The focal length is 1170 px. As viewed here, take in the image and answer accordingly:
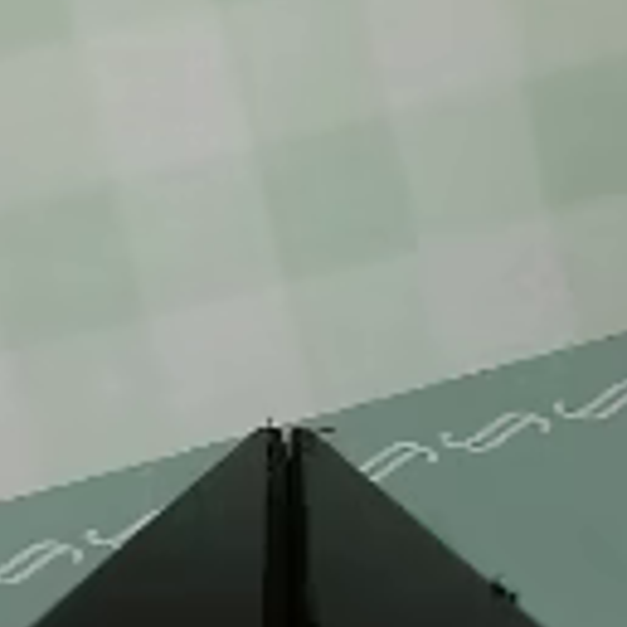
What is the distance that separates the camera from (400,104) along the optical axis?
330 millimetres

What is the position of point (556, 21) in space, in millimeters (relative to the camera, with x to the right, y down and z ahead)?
(70, -84, 333)

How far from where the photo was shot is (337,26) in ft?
1.065

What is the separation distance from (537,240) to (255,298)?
8.4 centimetres

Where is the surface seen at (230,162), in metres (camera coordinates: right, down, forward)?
(-0.023, -0.042, 0.325)

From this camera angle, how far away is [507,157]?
13.24 inches

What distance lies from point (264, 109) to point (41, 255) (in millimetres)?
74

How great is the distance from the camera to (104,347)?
326 millimetres

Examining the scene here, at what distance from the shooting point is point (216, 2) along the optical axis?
319mm

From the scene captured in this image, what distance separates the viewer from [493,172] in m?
0.336

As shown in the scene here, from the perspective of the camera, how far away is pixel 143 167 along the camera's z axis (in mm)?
322

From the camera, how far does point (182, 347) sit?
0.329 m

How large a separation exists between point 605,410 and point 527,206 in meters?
0.066

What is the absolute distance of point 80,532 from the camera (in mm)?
332

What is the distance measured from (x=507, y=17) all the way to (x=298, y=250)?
0.293ft

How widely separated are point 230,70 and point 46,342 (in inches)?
3.59

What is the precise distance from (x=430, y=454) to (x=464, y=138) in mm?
93

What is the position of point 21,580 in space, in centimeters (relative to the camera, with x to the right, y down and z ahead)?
(-8.2, 7.6, 33.1)
